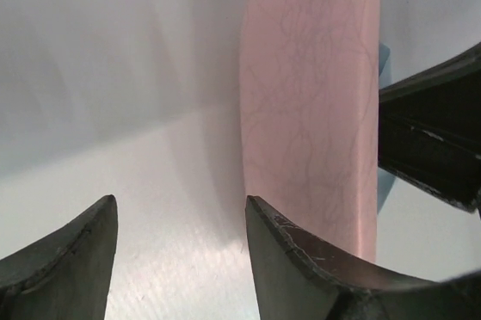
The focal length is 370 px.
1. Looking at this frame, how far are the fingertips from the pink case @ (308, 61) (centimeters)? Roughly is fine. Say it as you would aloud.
Seven centimetres.
